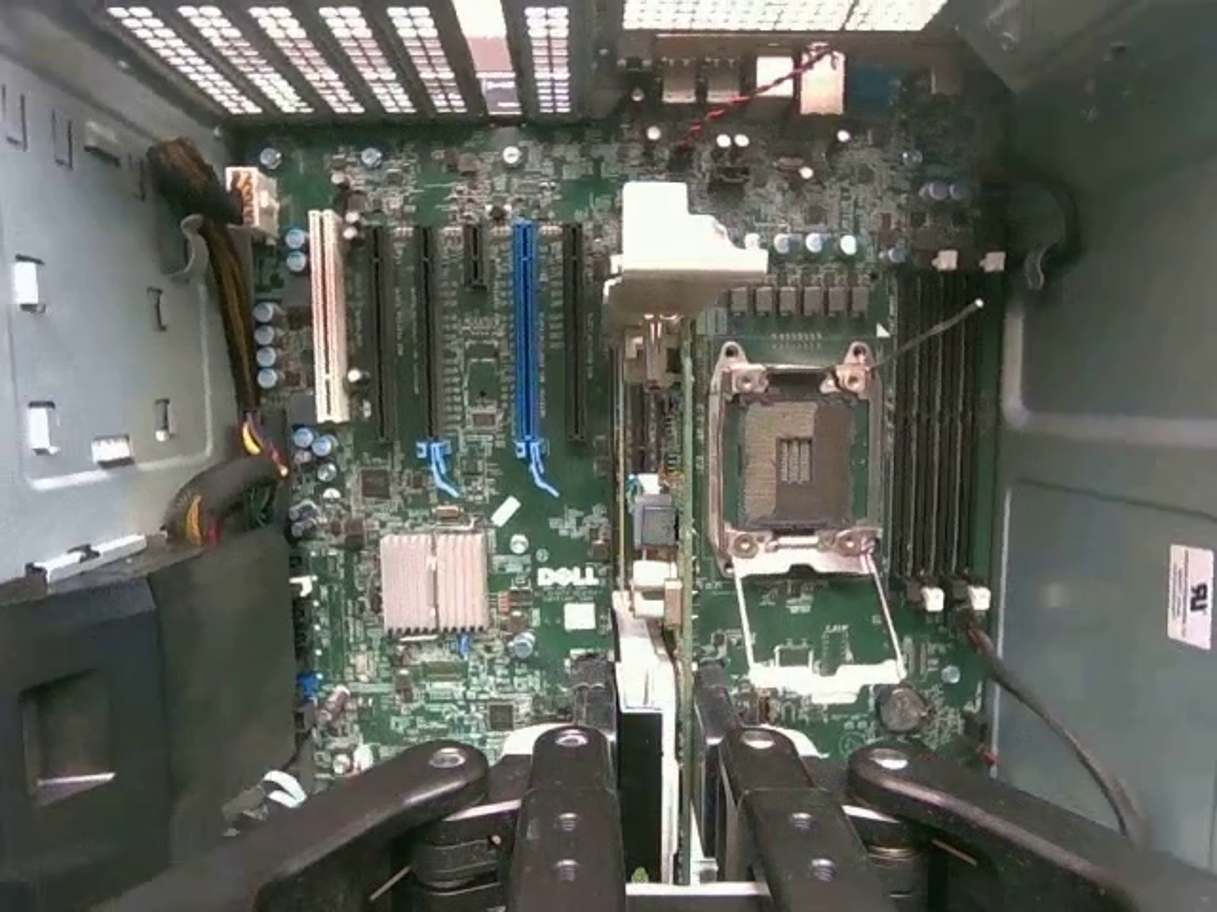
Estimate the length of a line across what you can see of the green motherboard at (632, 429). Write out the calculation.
True size ≈ 30.3 cm
Opposite edges: (296, 443), (993, 414)
Apparent size = √((993 − 296)² + (443 − 414)²) = 698 px
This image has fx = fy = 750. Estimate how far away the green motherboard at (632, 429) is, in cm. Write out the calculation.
Depth = focal length × true size / apparent size = 750 × 30.3 / 698 = 32.6 cm
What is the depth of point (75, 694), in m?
0.195
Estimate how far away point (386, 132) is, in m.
0.311
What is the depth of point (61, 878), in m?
0.192
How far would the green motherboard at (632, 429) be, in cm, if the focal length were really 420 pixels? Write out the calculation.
Depth = focal length × true size / apparent size = 420 × 30.3 / 698 = 18.2 cm
